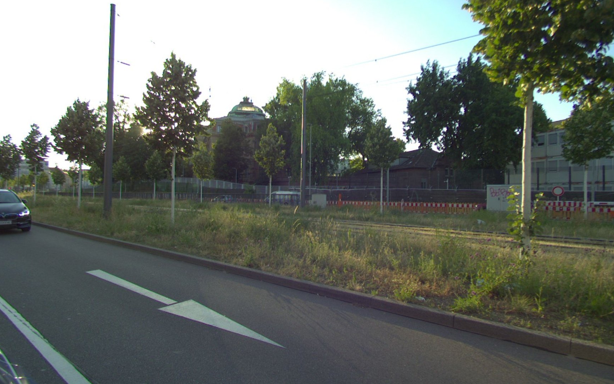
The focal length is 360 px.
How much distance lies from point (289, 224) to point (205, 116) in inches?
200

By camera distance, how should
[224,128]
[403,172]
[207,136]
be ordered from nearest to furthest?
[207,136], [403,172], [224,128]

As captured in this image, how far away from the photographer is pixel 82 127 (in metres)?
18.0

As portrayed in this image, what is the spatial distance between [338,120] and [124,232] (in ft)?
168

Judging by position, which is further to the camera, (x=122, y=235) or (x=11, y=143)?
(x=11, y=143)

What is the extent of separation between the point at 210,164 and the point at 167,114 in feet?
78.9

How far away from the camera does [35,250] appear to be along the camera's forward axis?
8.83 meters

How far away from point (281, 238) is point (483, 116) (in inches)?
1297

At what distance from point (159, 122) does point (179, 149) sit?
1463mm

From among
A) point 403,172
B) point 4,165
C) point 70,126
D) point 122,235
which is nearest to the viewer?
point 122,235

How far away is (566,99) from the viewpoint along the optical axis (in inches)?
214

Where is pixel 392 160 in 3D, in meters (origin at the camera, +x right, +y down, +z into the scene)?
(5.26, -1.86, 22.07)

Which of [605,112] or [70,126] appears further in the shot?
[70,126]

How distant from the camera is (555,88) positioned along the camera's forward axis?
594 cm

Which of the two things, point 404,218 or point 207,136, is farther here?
point 404,218

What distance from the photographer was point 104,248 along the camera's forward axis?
29.7ft

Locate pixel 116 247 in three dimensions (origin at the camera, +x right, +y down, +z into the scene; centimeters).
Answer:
(-500, 142, 913)

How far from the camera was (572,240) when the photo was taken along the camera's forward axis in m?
12.2

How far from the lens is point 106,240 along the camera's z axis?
9.76 meters

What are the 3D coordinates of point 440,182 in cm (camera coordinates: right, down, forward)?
(2332, -156, 6331)

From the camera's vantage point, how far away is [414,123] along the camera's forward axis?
43532 millimetres

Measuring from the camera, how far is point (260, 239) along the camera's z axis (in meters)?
9.18

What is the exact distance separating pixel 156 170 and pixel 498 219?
36979 millimetres
